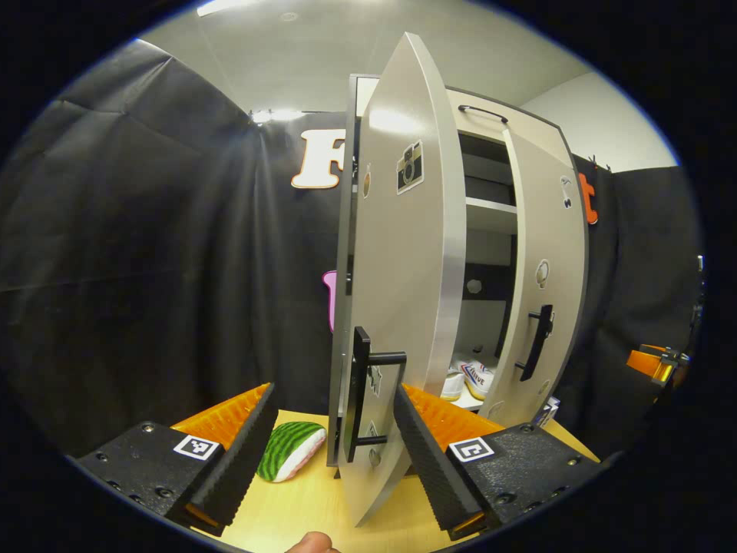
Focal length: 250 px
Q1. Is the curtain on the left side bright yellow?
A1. No, the curtain on the left is black.

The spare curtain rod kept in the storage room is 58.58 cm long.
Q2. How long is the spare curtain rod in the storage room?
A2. 58.58 cm

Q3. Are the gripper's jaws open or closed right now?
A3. The gripper is open.

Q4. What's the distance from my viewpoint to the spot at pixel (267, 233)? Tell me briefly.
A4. In this image, the depth of the spot at pixel (267, 233) is roughly 0.918 m.

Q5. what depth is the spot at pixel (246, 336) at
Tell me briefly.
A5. The camera sees the spot at pixel (246, 336) at a depth of 0.773 m.

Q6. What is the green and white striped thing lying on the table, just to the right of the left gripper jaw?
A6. A watermelon-patterned soft item

